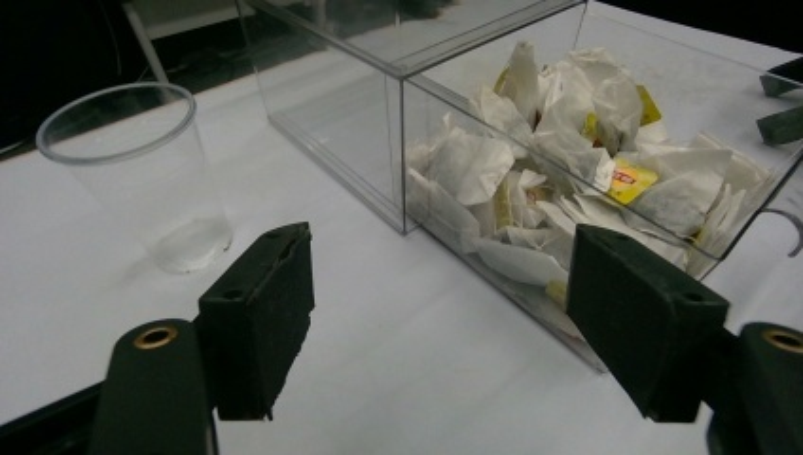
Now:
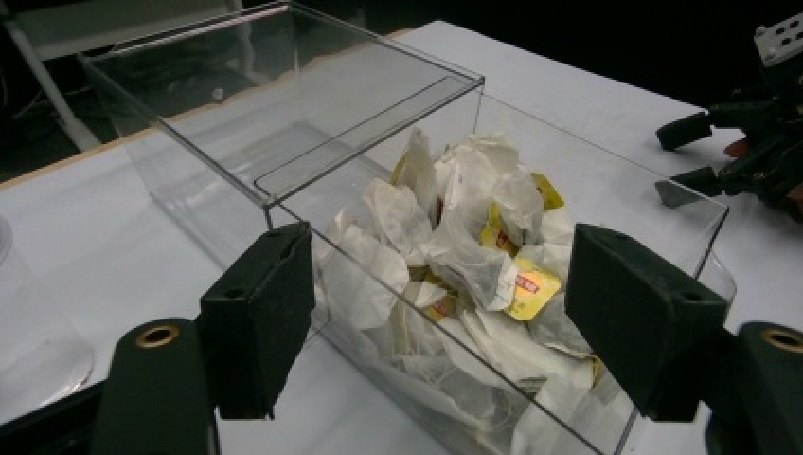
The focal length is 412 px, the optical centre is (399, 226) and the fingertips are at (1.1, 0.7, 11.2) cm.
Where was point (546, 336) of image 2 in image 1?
[640, 223]
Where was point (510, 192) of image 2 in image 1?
[611, 94]
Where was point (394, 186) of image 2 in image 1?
[497, 95]
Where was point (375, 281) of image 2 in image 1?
[482, 165]
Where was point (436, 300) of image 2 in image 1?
[537, 184]
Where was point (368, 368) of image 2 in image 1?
[467, 254]
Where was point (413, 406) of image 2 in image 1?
[508, 285]
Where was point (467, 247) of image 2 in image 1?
[570, 137]
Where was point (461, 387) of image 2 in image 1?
[560, 254]
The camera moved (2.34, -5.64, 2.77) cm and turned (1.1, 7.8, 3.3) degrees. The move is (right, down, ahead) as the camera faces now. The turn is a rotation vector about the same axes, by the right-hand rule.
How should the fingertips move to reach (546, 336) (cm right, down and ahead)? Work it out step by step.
Match in image 1: (640, 223)
Lens distortion: small
Without the rotation = (640, 223) rotated by (-1.1, -7.8, -3.3) degrees = (570, 219)
Disparity in y = 219 - 336 = -117 px
Pixels from centre = 219 - 226 = -7 px
Depth = (focal length · move down - pixels from centre · move ahead) / disparity = (412 · (-5.64) - (-7) · 2.77) / (-117) = (-2323.68 - (-19.39)) / (-117) = -2304.29 / (-117) = 19.7 cm
Right of the camera = (x - centre x) · depth / focal length = (546 - 399) · 19.7 / 412 = 7.0 cm
Down from the camera = (y - centre y) · depth / focal length = (336 - 226) · 19.7 / 412 = 5.3 cm
From the fingertips = (right, down, depth) - fingertips = (7.0, 5.3, 19.7) - (1.1, 0.7, 11.2) = (5.9, 4.6, 8.5) cm
Between the fingers? no
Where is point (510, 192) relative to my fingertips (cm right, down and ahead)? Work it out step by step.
Match in image 1: (611, 94)
Lens distortion: small
Without the rotation = (611, 94) rotated by (-1.1, -7.8, -3.3) degrees = (536, 100)
Disparity in y = 100 - 192 = -92 px
Pixels from centre = 100 - 226 = -126 px
Depth = (focal length · move down - pixels from centre · move ahead) / disparity = (412 · (-5.64) - (-126) · 2.77) / (-92) = (-2323.68 - (-349.02)) / (-92) = -1974.66 / (-92) = 21.5 cm
Right of the camera = (x - centre x) · depth / focal length = (510 - 399) · 21.5 / 412 = 5.8 cm
Down from the camera = (y - centre y) · depth / focal length = (192 - 226) · 21.5 / 412 = -1.8 cm
From the fingertips = (right, down, depth) - fingertips = (5.8, -1.8, 21.5) - (1.1, 0.7, 11.2) = (4.7, -2.5, 10.3) cm
Between the fingers? no
